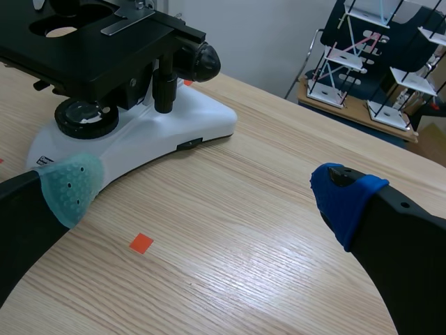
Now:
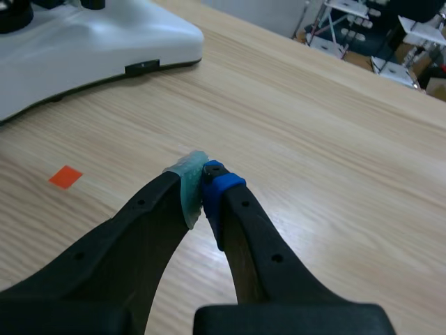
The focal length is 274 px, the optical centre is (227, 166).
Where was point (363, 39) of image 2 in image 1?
[359, 83]
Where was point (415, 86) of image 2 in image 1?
[408, 128]
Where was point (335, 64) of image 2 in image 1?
[340, 129]
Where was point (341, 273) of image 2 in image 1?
[357, 320]
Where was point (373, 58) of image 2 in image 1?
[369, 102]
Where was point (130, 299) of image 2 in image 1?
on the gripper
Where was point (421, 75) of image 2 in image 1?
[413, 114]
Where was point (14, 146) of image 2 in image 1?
[98, 217]
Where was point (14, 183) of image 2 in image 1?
[104, 250]
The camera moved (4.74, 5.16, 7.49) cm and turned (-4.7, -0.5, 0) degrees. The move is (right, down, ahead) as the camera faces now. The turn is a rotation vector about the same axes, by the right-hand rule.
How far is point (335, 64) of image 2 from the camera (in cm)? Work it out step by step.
Match in image 1: (340, 129)
Lens distortion: small
With the camera's turn undone = (340, 129) rotated by (4.7, 0.5, 0) degrees = (344, 106)
Disparity in y = 106 - 64 = 42 px
Pixels from centre = 106 - 166 = -60 px
Depth = (focal length × move down - pixels from centre × move ahead) / disparity = (274 × 5.16 - (-60) × 7.49) / 42 = (1413.84 - (-449.4)) / 42 = 1863.24 / 42 = 44.4 cm
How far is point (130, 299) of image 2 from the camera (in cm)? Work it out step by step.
Match in image 1: it moves with the camera, so can't triangulate
Estimated depth ≈ 7.8 cm
